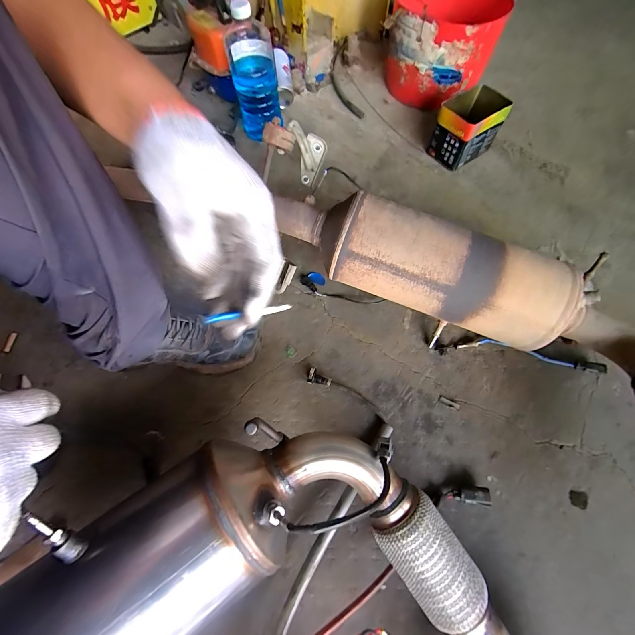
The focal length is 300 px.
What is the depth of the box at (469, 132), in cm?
69.1
